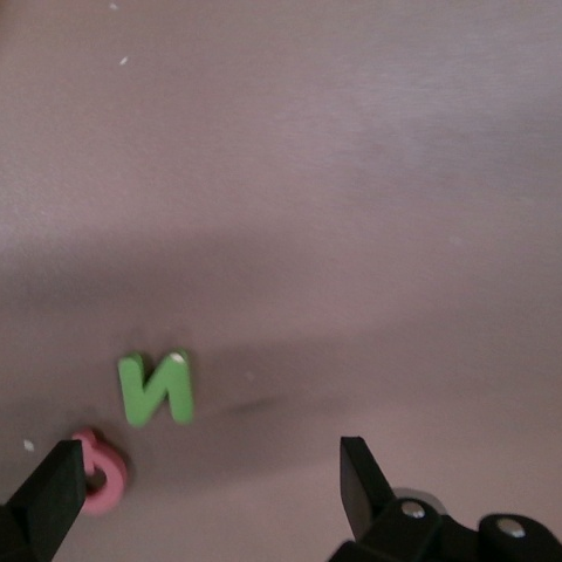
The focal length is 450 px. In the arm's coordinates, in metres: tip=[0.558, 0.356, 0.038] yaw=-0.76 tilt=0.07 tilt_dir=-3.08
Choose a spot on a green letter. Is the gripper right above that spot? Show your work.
Green letter: pixel (170, 381)
Going straight down, the gripper lands at: (221, 399)
Error right in the image ≈ -0.022 m
Error up in the image ≈ 0.013 m
Image right, in the arm's axes = (cos(yaw), sin(yaw)) = (cos(-0.76), sin(-0.76)) = (0.725, -0.689)
Image up, in the arm's axes = (-sin(yaw), cos(yaw)) = (0.689, 0.725)
Move = error right × image right + error up × image up = -0.022 × (0.725, -0.689) + 0.013 × (0.689, 0.725) = (-0.007, 0.025) m
Goal = tip + move = (0.558, 0.356) + (-0.007, 0.025) = (0.551, 0.381) m
Distance to move = √((-0.007)² + 0.025²) = 0.026 m
Lined up (within 0.02 m)? 0.026 ≥ 0.02, so no
